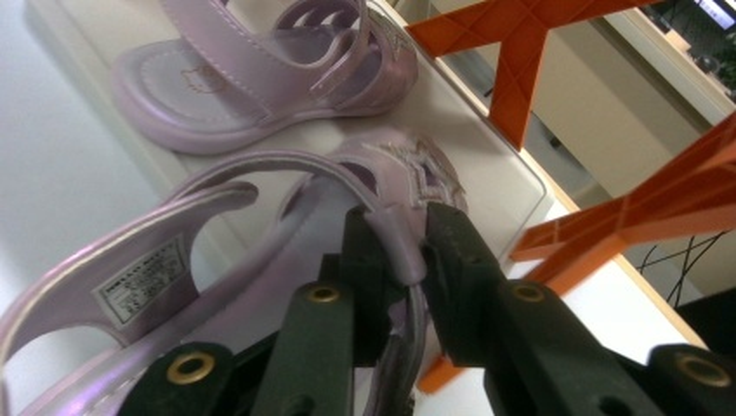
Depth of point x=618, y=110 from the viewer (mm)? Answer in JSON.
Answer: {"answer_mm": 1320}
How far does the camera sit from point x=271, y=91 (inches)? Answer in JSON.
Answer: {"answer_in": 5.2}
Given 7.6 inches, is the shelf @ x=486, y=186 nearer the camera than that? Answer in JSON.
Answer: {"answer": false}
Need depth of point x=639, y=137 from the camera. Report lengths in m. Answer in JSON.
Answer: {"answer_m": 1.312}
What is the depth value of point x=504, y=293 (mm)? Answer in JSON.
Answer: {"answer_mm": 71}
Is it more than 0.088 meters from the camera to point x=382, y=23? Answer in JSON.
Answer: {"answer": true}
